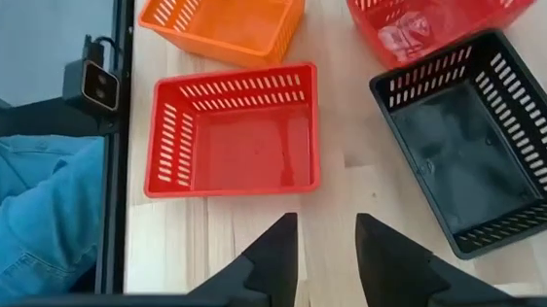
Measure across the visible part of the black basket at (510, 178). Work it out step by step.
Real size: about 14.8 cm
Edges: (444, 48), (538, 231)
Size in pixels = sqrt((538 - 444)^2 + (231 - 48)^2) = 206 px
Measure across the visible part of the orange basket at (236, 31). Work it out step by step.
Real size: about 13.9 cm
Edges: (157, 33), (293, 33)
Size in pixels = 293 - 157 = 136 px
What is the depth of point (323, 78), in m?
0.331
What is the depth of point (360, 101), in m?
0.318
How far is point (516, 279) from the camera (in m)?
0.258
